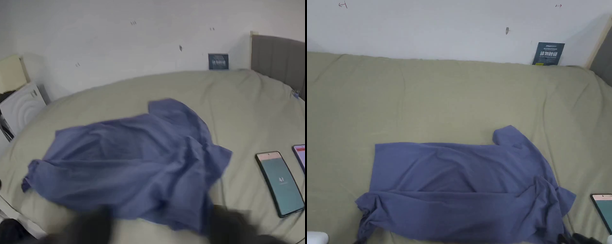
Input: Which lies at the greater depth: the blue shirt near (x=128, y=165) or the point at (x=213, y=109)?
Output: the point at (x=213, y=109)
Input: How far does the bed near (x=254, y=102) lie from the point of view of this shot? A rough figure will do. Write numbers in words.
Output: forty-four centimetres
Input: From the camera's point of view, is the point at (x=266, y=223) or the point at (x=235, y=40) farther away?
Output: the point at (x=235, y=40)
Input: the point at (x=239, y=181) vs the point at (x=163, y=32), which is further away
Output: the point at (x=163, y=32)
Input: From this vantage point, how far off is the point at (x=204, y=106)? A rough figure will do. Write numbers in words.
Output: forty-eight centimetres
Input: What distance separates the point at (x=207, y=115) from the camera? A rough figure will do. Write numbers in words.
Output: forty-three centimetres
